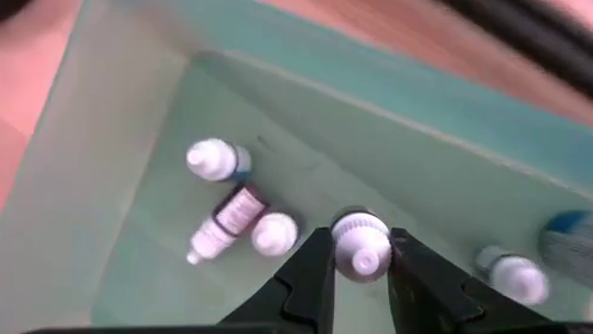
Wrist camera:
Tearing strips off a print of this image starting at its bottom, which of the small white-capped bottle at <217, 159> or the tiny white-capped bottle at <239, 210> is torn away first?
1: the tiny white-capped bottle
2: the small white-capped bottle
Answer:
1
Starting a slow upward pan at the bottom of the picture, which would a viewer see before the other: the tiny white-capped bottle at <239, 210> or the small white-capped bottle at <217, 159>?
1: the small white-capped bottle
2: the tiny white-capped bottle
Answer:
2
